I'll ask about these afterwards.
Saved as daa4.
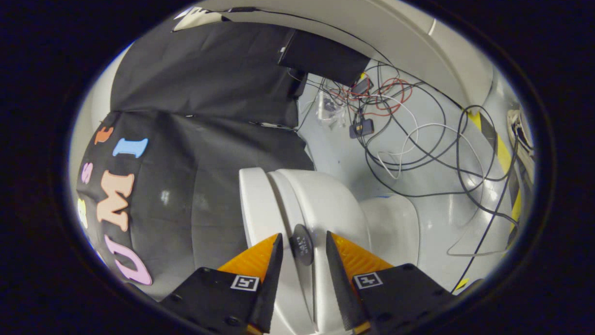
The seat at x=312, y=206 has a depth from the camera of 0.152 m.
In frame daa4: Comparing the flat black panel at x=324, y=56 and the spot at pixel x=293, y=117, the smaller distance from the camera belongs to the flat black panel at x=324, y=56.
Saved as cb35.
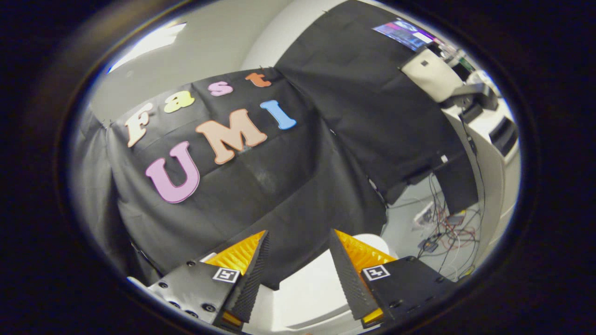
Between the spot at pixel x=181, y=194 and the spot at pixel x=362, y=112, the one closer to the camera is the spot at pixel x=181, y=194.
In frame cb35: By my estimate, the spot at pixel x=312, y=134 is 1.026 m from the camera.
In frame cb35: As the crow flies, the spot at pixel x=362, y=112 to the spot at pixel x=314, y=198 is 0.733 m.
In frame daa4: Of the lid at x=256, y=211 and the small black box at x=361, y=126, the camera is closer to the lid.
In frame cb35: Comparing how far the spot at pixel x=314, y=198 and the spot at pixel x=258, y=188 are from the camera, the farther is the spot at pixel x=314, y=198.
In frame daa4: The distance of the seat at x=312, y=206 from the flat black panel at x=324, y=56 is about 0.554 m.
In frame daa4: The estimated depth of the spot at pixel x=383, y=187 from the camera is 0.441 m.
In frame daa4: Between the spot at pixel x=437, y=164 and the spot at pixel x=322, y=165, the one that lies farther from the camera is the spot at pixel x=322, y=165.
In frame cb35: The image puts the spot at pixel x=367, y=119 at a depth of 0.911 m.
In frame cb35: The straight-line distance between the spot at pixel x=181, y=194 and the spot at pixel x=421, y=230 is 1.237 m.
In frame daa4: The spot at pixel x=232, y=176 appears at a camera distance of 0.743 m.
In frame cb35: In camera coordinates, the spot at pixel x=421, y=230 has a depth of 0.569 m.
